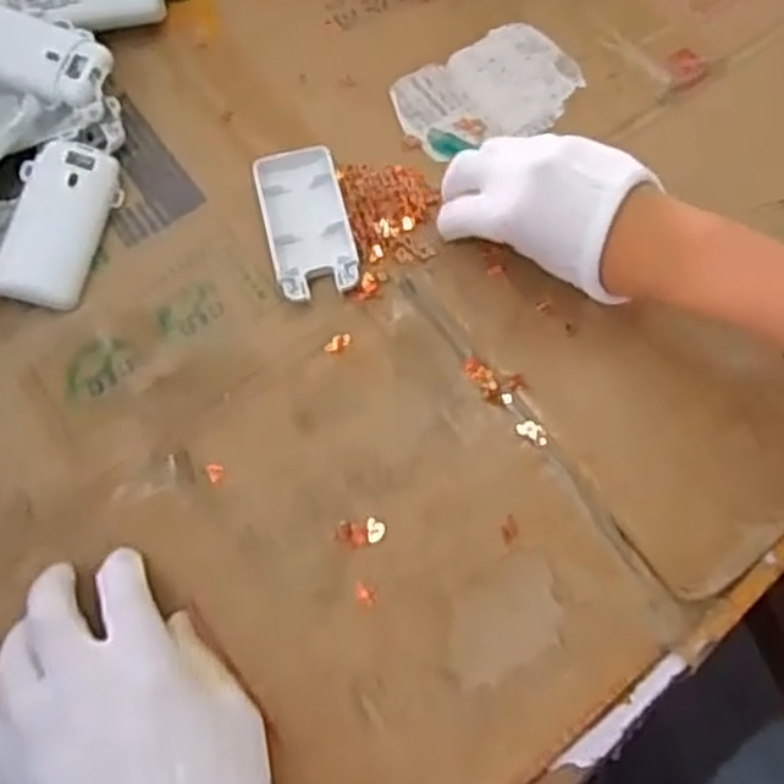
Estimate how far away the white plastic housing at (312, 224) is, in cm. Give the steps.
Edge pixels: (274, 154), (307, 302)
Actual size ≈ 8.7 cm
Size in the image = √((307 − 274)² + (302 − 154)²) = 152 px
Focal length ≈ 910 px
Distance from the camera = focal length × actual size / size in the image = 910 × 8.7 / 152 = 52.1 cm
